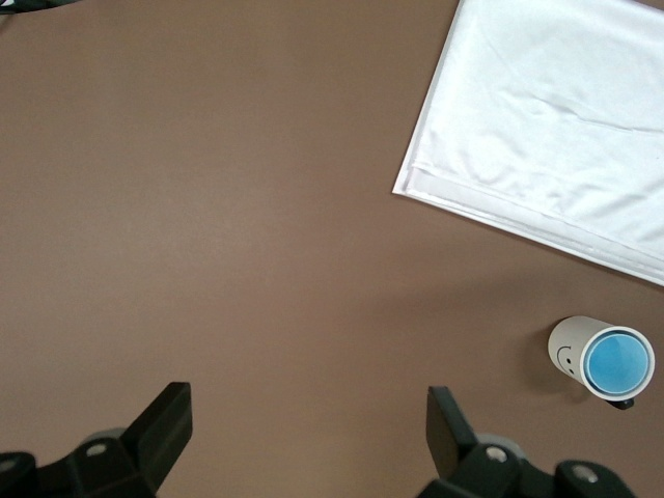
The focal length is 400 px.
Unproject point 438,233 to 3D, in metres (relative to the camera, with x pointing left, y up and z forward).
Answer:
(-0.146, 0.028, 0.571)

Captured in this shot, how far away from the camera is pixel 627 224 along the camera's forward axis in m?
0.571

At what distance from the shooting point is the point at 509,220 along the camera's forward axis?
0.566 metres

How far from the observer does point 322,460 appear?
0.587m

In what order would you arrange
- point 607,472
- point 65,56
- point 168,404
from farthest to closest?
point 65,56 → point 168,404 → point 607,472

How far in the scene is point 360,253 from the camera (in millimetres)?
571

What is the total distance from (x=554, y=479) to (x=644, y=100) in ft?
2.164

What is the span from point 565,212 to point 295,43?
44.9cm

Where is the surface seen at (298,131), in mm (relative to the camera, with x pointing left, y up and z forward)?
(52, 171, 561)

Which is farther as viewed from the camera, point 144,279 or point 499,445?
point 144,279

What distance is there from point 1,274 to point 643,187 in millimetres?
923

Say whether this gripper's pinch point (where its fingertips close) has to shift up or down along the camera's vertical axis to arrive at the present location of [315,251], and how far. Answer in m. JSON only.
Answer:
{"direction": "up", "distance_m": 0.065}

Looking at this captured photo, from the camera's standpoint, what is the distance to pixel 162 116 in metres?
0.557

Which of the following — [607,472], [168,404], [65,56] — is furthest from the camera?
[65,56]

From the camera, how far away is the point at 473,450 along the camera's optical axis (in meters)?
0.111

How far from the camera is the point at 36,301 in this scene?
1.863 feet

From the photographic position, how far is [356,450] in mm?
586

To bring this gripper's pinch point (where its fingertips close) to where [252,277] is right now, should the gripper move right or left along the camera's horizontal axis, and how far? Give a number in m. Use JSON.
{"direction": "left", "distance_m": 0.107}

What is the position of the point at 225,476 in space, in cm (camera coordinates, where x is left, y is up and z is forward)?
(16.1, -32.8, 58.6)

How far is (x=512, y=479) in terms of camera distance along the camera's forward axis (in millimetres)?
96

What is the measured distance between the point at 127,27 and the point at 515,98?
1.799 feet

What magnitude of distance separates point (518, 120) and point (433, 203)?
0.169 metres

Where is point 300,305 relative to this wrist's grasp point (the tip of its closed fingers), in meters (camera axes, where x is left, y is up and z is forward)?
(0.039, -0.012, 0.410)

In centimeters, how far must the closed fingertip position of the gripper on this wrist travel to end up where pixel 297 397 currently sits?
44.4

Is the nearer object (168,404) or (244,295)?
(168,404)

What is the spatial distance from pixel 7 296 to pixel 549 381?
0.790 metres
